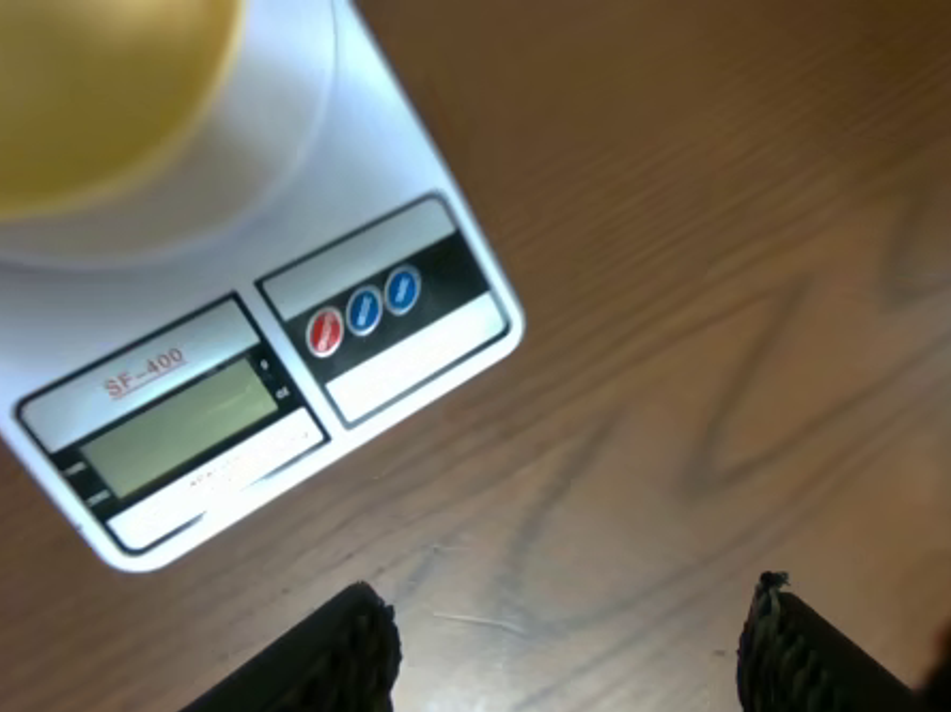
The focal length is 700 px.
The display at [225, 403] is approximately 0.7 in in width.
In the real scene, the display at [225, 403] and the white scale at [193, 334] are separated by 0.9 in, point to point.
